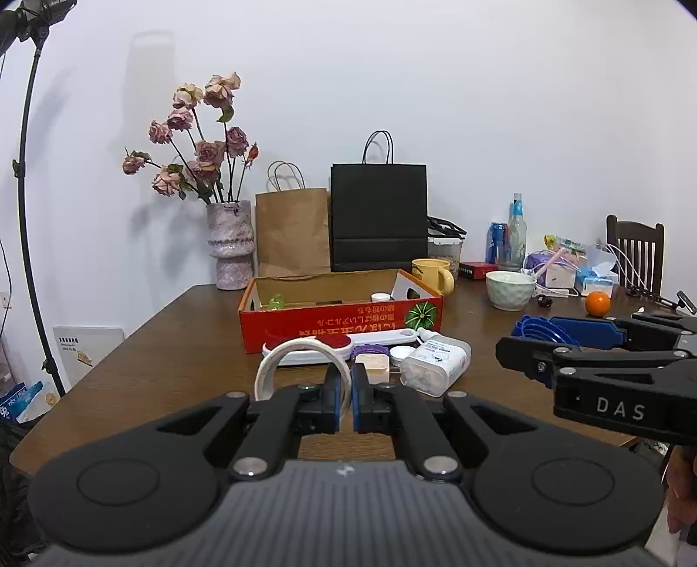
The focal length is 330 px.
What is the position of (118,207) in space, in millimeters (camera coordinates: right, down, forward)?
(-766, -279, 871)

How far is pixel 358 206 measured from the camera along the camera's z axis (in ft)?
2.73

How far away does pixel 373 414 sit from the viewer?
0.314ft

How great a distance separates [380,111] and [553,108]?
657mm

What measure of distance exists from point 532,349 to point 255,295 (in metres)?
0.58

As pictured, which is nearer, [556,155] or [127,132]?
[127,132]

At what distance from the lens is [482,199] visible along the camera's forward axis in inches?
37.45

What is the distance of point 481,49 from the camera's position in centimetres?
80.2

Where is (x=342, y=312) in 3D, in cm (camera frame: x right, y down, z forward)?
(-0.7, 3.2, 49.8)

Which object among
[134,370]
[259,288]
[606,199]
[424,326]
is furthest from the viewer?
[606,199]

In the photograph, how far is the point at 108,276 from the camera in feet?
3.05

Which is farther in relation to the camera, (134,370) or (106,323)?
(106,323)

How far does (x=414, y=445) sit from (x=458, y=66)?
1123 mm

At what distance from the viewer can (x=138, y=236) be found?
2.971 feet

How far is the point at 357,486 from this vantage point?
54 mm

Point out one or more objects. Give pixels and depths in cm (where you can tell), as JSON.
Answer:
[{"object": "open red cardboard box", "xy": [340, 325], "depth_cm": 50.3}, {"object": "clear bottle", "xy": [436, 362]}, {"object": "vase", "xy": [230, 244], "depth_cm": 81.8}, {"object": "brown table", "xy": [174, 349], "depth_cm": 50.0}, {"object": "orange", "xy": [597, 303], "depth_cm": 56.9}, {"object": "bowl", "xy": [510, 289], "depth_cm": 62.3}]

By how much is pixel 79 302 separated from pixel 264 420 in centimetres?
132.6

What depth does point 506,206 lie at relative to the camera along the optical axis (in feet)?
3.15
